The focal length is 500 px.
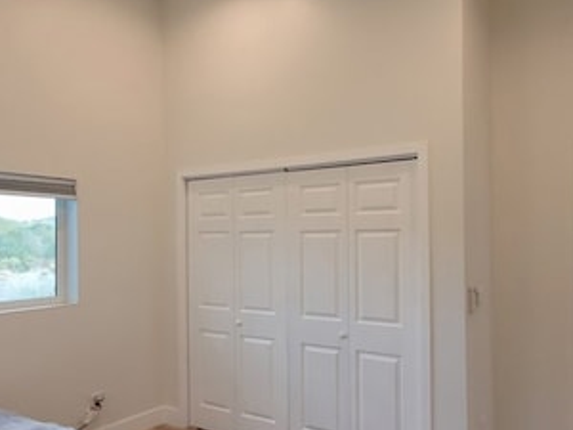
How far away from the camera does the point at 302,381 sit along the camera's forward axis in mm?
3216

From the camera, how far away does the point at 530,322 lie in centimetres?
312

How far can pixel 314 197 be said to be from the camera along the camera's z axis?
3.26 m

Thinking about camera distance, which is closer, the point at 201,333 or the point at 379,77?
the point at 379,77

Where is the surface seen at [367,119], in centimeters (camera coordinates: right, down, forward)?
(50, -56, 308)

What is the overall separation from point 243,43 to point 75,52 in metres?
1.10

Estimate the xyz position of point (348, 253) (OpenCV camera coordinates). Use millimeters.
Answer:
(396, 256, 3098)

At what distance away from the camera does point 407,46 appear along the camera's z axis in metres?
2.98

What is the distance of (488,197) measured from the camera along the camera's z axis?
10.5 ft

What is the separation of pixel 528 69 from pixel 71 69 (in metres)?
2.96

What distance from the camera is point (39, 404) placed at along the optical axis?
298cm

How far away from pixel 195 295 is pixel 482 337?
81.2 inches

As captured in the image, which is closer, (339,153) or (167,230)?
(339,153)

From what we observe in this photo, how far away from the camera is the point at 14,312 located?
295cm

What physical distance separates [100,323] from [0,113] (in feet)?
4.72

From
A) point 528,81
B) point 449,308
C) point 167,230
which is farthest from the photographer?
point 167,230

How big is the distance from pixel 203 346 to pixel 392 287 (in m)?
1.58

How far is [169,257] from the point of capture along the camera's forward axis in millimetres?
3874

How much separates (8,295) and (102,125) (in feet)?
4.15

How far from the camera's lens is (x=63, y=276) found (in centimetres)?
334

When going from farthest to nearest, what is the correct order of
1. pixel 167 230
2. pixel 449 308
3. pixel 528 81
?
1. pixel 167 230
2. pixel 528 81
3. pixel 449 308

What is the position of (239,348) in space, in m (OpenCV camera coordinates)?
(-0.33, 0.98, 3.51)

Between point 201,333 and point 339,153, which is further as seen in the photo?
point 201,333
